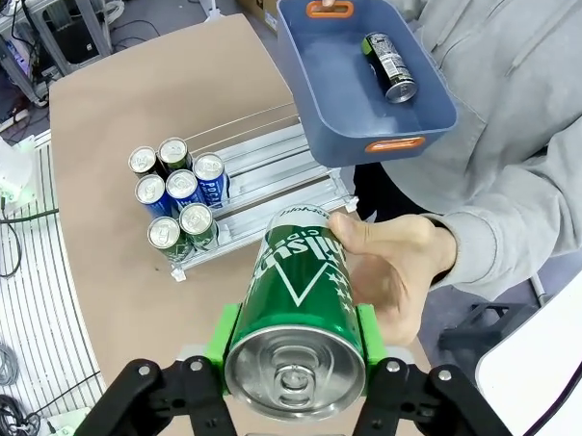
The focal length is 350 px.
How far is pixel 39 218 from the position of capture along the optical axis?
769 millimetres

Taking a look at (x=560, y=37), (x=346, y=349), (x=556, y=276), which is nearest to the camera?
(x=346, y=349)

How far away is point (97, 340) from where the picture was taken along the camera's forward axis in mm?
571

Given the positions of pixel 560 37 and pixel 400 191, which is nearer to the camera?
pixel 560 37

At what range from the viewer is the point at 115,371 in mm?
554

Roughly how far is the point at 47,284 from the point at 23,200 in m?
0.27

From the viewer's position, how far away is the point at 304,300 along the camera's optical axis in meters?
0.12

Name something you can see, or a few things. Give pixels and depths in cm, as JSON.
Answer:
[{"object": "green beverage can", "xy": [298, 315], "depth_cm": 11.1}]

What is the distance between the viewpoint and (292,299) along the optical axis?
4.67 inches

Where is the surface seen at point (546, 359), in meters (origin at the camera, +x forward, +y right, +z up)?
(0.614, 0.612, -0.333)

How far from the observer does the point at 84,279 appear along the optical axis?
23.91 inches

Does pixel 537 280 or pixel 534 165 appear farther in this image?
pixel 537 280

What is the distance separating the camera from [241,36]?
0.84 metres

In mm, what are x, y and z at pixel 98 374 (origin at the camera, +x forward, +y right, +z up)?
(654, -444, -359)

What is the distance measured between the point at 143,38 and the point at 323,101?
6.749 feet

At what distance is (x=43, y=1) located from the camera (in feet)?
3.63

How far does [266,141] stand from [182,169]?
23.3cm

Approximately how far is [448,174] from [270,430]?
22.52 inches
